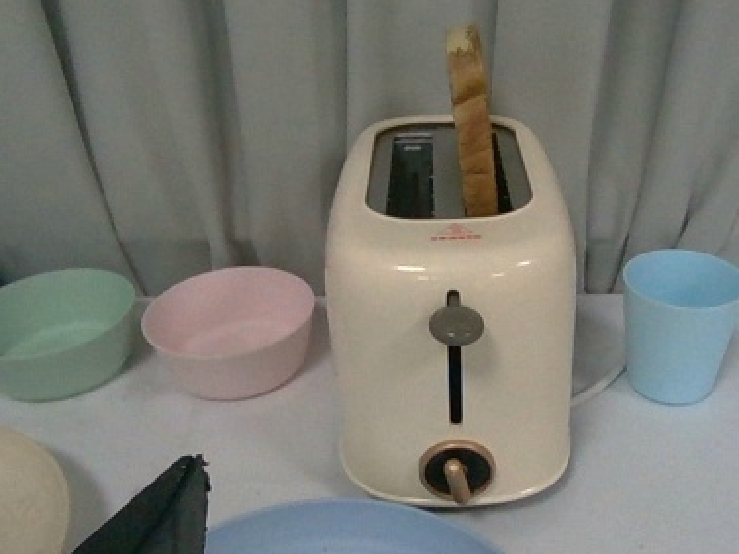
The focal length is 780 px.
The distance between the lens and the point at (81, 275) is 61.7 cm.
The point at (347, 464) is at a depth of 43.9 cm.
In camera coordinates, the point at (8, 378) has a depth of 53.4 cm.
The distance from the camera to the point at (591, 263) is 60.7 cm.
Measured from the camera, the farther of the point at (643, 464) and the point at (449, 231) is the point at (643, 464).
